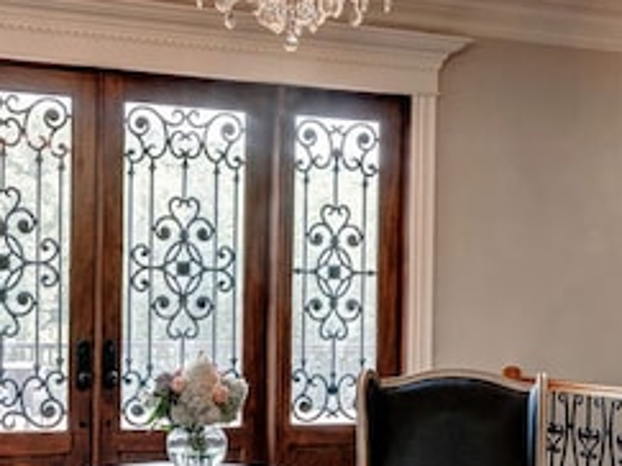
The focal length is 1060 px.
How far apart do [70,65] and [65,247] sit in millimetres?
829

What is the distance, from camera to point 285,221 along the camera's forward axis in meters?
5.29

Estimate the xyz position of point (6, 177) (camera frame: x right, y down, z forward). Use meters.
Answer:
(-1.38, -0.25, 4.76)

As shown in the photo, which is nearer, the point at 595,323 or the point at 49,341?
the point at 49,341

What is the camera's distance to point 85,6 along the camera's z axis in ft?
16.0

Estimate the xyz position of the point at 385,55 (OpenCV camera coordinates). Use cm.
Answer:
(36, -88, 550)

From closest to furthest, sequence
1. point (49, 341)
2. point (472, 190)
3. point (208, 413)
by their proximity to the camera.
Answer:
point (208, 413)
point (49, 341)
point (472, 190)

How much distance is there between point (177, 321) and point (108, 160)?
0.83 metres

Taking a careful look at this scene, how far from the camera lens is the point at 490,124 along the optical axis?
579 centimetres

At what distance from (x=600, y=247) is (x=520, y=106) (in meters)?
0.90

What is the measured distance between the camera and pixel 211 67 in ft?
16.9

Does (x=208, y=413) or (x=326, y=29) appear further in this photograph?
(x=326, y=29)

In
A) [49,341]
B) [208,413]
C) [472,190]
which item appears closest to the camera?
[208,413]

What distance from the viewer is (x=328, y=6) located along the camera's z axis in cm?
323

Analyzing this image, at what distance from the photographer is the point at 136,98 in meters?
5.07

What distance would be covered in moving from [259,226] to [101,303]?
896 mm

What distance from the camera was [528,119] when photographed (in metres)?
5.90

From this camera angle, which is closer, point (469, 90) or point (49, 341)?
point (49, 341)

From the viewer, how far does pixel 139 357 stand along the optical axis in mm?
4963

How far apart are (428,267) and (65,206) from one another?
189 centimetres

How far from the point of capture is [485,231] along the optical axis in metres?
5.73

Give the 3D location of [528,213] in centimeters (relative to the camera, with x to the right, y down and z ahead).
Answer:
(115, -9, 585)

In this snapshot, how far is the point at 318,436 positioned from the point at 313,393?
22 cm
